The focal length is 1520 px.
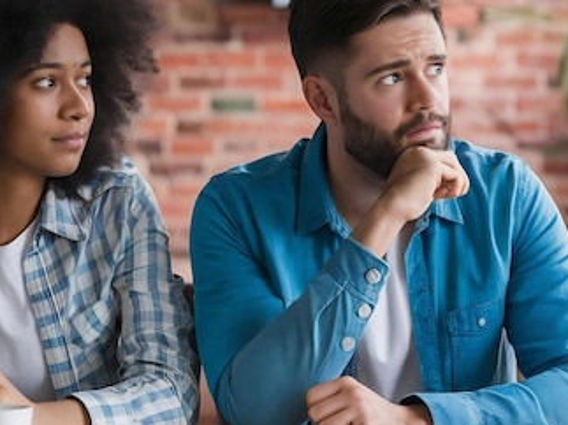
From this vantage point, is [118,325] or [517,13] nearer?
[118,325]

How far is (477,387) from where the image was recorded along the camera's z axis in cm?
208

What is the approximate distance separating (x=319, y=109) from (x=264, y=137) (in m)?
2.68

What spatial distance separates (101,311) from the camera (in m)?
2.08

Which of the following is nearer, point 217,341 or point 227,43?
point 217,341

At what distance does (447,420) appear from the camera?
1.79 m

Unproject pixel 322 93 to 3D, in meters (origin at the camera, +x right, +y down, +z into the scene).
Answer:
(0.06, -0.17, 2.17)

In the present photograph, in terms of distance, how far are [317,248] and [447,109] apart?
10.3 inches

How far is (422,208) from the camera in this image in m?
1.97

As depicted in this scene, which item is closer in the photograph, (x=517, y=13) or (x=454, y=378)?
(x=454, y=378)

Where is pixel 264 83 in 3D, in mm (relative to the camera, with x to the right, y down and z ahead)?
(-62, -413, 4858)

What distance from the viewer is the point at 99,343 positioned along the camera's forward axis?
2078 mm

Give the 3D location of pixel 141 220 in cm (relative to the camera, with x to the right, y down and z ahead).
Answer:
(-20, 1, 211)

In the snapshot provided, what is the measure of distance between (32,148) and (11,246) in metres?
0.14

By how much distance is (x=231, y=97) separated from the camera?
4857 mm

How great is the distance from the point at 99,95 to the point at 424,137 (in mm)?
531

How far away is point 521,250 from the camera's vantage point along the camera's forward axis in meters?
2.09

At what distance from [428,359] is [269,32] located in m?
2.92

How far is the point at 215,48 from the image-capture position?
4.86m

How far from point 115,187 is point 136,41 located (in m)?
0.27

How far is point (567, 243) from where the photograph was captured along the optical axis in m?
2.12
